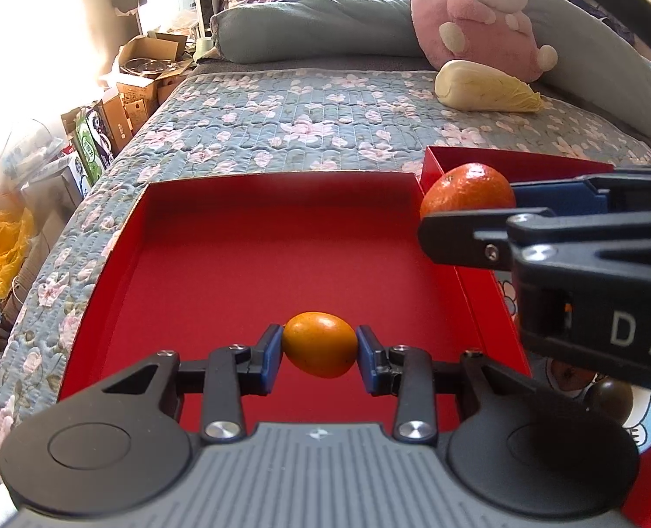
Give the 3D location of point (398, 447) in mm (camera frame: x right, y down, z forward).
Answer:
(15, 36, 56)

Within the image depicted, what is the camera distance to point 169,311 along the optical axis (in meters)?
0.212

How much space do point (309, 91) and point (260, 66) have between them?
0.207m

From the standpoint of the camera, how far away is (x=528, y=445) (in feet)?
0.164

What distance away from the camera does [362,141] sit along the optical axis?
36.7 cm

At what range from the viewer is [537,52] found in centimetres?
47.2

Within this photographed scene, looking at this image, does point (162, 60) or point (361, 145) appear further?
point (162, 60)

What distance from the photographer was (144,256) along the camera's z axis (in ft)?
0.797

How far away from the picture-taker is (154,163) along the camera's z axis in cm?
34.4

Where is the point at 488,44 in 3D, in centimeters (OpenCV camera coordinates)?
(32.0, -42.6, 47.2)

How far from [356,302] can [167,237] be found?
0.549 ft

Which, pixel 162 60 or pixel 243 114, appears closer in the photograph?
pixel 243 114

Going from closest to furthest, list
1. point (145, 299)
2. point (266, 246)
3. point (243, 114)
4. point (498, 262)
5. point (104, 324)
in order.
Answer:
point (498, 262) < point (104, 324) < point (145, 299) < point (266, 246) < point (243, 114)

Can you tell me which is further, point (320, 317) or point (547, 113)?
point (547, 113)

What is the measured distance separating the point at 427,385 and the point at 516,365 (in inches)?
3.28

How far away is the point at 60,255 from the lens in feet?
0.840

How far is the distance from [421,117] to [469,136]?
7.7cm

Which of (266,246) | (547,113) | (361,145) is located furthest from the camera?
(547,113)

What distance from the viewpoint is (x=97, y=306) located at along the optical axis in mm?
183

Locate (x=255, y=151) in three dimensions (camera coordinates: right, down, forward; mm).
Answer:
(-79, -128, 352)

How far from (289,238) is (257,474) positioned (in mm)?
217

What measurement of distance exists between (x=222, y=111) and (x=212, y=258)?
0.982 ft

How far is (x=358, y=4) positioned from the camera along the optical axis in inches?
22.06
